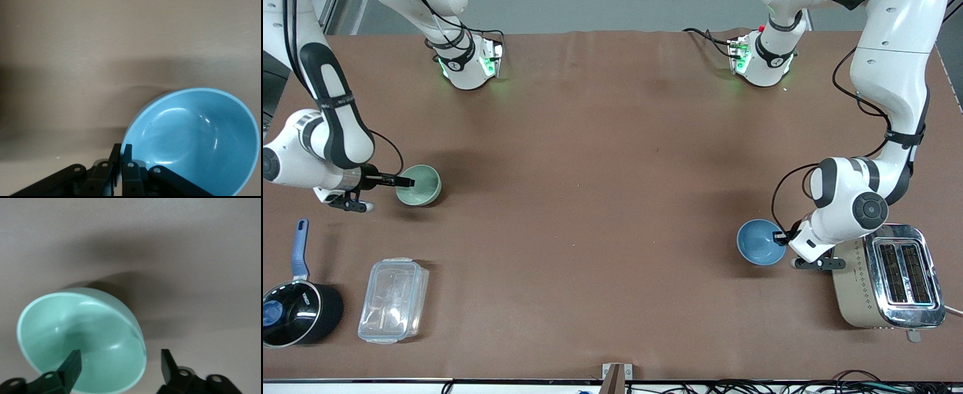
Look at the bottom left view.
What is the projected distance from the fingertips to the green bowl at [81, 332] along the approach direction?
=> 4.7 cm.
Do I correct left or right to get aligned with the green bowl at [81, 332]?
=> Left.
